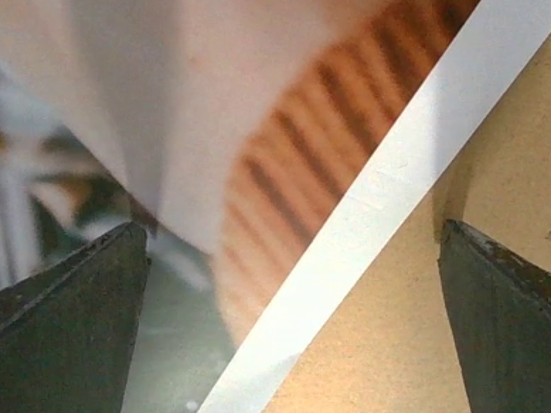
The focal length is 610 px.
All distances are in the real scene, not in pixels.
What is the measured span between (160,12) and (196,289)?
2.97 inches

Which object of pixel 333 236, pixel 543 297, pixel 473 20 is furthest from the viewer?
pixel 333 236

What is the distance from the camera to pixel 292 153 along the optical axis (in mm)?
145

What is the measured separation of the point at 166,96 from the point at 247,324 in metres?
0.07

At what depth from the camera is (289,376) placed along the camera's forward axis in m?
0.18

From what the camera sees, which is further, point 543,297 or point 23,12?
point 23,12

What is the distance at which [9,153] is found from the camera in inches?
5.85

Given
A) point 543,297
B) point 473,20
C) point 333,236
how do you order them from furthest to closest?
point 333,236 > point 473,20 > point 543,297

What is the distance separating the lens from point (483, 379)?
11.8cm

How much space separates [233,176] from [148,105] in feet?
0.09

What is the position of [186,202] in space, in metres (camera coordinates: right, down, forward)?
(-0.022, -0.001, 0.154)

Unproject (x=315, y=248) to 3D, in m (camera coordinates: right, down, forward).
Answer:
(0.010, 0.011, 0.159)

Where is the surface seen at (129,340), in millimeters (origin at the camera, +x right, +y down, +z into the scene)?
(-32, 29, 138)

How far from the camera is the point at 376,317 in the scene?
17.1 centimetres

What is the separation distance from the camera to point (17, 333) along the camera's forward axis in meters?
0.08

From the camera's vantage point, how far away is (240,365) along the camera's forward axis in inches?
7.19

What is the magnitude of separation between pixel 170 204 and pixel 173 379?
0.204 ft

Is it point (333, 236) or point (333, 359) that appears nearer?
point (333, 236)

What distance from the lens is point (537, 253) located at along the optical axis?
0.517 feet

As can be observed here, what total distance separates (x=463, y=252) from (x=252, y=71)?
0.06 meters

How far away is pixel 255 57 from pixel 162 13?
0.02 metres

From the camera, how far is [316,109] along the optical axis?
139 millimetres

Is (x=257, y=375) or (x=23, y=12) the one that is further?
(x=257, y=375)
